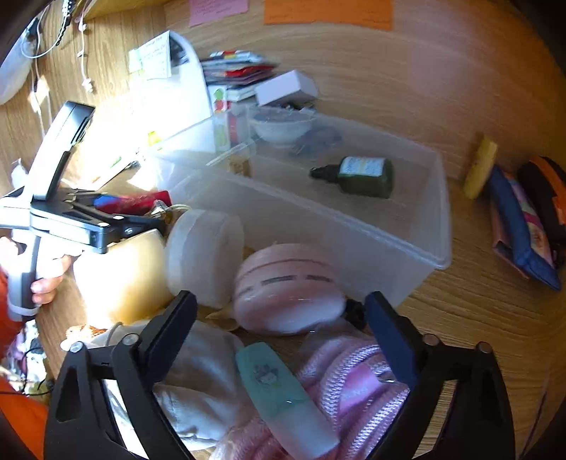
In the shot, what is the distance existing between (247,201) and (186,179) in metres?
0.070

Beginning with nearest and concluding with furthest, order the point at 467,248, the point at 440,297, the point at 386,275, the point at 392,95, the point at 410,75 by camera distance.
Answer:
the point at 386,275 → the point at 440,297 → the point at 467,248 → the point at 410,75 → the point at 392,95

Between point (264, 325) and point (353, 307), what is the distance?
0.207 feet

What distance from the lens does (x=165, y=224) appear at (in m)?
0.171

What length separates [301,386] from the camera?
0.090m

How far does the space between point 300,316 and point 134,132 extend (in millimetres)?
469

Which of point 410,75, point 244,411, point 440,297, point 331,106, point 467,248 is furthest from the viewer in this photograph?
point 331,106

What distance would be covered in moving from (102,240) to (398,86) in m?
0.392

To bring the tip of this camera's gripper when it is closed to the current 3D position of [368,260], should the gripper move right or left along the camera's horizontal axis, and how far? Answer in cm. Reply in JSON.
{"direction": "right", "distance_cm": 4.9}

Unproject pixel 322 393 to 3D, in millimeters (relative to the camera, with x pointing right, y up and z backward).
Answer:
(20, -77, -84)

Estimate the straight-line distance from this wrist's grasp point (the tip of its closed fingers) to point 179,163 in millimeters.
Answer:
128

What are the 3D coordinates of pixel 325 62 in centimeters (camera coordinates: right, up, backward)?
(7.1, 26.9, -25.7)

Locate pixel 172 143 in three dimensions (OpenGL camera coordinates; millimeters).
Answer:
(-113, 96, -194)

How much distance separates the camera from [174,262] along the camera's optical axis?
119 millimetres

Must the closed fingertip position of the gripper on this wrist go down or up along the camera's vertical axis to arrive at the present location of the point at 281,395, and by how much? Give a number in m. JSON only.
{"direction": "down", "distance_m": 0.038}

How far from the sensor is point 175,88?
0.262 metres

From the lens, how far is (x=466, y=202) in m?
0.233

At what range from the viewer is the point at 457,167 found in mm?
257

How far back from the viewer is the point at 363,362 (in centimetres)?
9.4

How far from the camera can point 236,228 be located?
142mm

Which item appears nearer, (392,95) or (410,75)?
(410,75)

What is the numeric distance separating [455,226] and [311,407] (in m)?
0.250

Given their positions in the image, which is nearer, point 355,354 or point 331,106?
point 355,354

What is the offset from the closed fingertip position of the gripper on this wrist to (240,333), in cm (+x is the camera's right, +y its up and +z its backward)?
(-2.8, -3.1, -0.7)

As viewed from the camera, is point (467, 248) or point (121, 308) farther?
point (467, 248)

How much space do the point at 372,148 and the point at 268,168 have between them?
135mm

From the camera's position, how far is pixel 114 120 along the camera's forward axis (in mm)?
295
